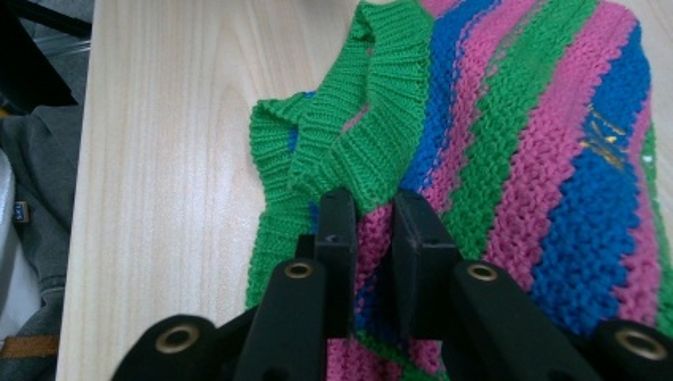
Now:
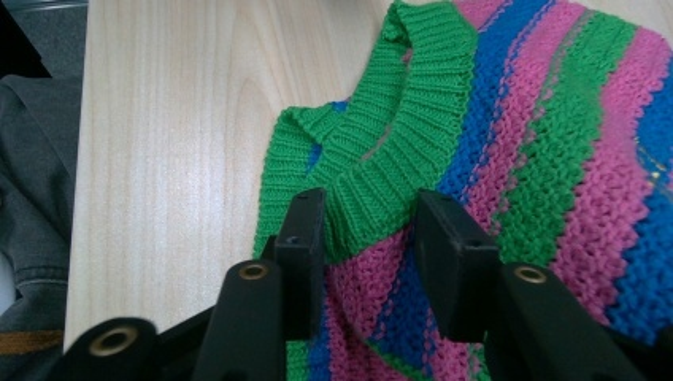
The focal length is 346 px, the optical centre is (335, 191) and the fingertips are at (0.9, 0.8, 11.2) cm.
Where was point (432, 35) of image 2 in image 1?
[393, 28]
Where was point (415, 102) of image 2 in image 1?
[379, 86]
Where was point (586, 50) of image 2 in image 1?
[543, 26]
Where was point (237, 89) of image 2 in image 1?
[219, 95]
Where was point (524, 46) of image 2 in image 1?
[477, 27]
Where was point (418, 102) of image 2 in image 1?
[382, 86]
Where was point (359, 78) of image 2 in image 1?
[328, 70]
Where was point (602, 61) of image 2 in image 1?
[558, 35]
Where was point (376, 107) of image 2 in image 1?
[347, 93]
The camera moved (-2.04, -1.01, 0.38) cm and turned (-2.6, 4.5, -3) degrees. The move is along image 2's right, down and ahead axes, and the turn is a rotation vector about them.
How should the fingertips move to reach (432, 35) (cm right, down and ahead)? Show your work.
Match in image 1: (393, 28)
Lens distortion: small
With the camera's turn undone = (393, 28) rotated by (2.6, -4.5, 3) degrees = (375, 13)
Parallax in x = 375 − 432 = -57 px
Pixels from centre = 375 − 335 = 40 px
Depth = (focal length × move right − pixels from centre × move ahead) / parallax = (346 × (-2.04) − 40 × 0.38) / (-57) = (-705.84 − 15.2) / (-57) = -721.04 / (-57) = 12.6 cm
Right of the camera = (x − centre x) × depth / focal length = (432 − 335) × 12.6 / 346 = 3.5 cm
Down from the camera = (y − centre y) × depth / focal length = (35 − 191) × 12.6 / 346 = -5.7 cm
Offset = (right, down, depth) − fingertips = (3.5, -5.7, 12.6) − (0.9, 0.8, 11.2) = (2.6, -6.5, 1.4) cm
Is that point where the fingertips would close? no
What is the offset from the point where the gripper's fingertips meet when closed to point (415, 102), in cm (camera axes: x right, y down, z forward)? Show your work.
Match in image 1: (379, 86)
Lens distortion: small
With the camera's turn undone = (379, 86) rotated by (2.6, -4.5, 3) degrees = (358, 71)
Parallax in x = 358 − 415 = -57 px
Pixels from centre = 358 − 335 = 23 px
Depth = (focal length × move right − pixels from centre × move ahead) / parallax = (346 × (-2.04) − 23 × 0.38) / (-57) = (-705.84 − 8.74) / (-57) = -714.58 / (-57) = 12.5 cm
Right of the camera = (x − centre x) × depth / focal length = (415 − 335) × 12.5 / 346 = 2.9 cm
Down from the camera = (y − centre y) × depth / focal length = (102 − 191) × 12.5 / 346 = -3.2 cm
Offset = (right, down, depth) − fingertips = (2.9, -3.2, 12.5) − (0.9, 0.8, 11.2) = (2.0, -4.0, 1.3) cm
Is that point where the fingertips would close? no
